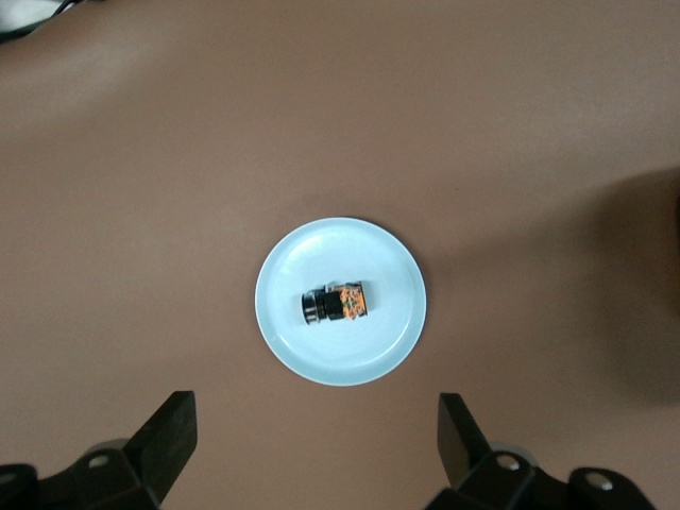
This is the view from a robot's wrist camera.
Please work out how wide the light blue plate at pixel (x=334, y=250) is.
Roughly 18.4 centimetres.
